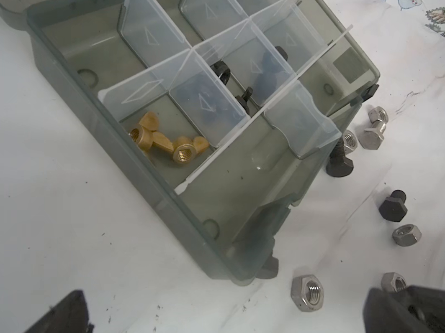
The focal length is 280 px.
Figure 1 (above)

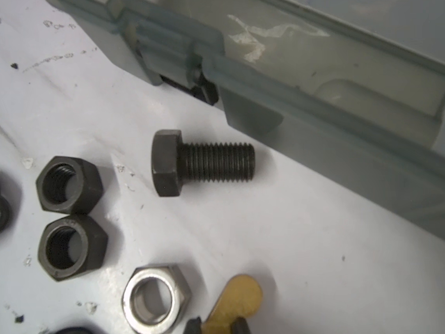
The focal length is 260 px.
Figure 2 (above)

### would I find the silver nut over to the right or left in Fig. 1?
right

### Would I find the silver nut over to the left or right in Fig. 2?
left

